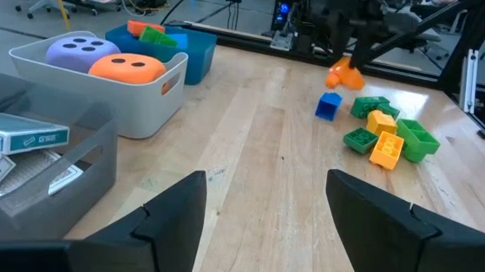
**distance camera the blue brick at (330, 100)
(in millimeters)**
479 mm

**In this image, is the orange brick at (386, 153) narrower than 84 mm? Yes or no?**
yes

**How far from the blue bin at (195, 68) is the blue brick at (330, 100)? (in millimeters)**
244 mm

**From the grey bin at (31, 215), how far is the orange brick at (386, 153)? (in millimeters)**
398 mm

